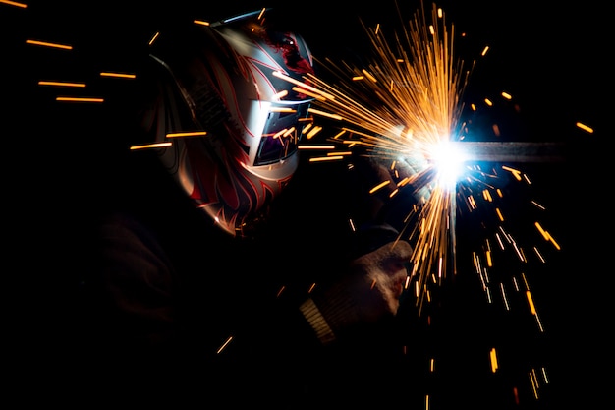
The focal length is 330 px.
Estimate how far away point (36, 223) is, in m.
0.353
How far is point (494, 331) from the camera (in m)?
0.631
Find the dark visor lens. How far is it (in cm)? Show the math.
Position in the image: (281, 135)
Edge pixels: (260, 164), (304, 103)
Size in pixels = sqrt((304 - 260)^2 + (164 - 103)^2) = 75 px
Real size: about 11.1 cm
Depth = focal length * real size / size in pixels = 330 * 11.1 / 75 = 48.8 cm
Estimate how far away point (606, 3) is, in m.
0.530
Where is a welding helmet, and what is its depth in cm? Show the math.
Position in the image: (231, 113)
Edge pixels: (231, 233), (233, 17)
Size in pixels = sqrt((233 - 231)^2 + (233 - 17)^2) = 216 px
Real size: about 29.3 cm
Depth = focal length * real size / size in pixels = 330 * 29.3 / 216 = 44.8 cm
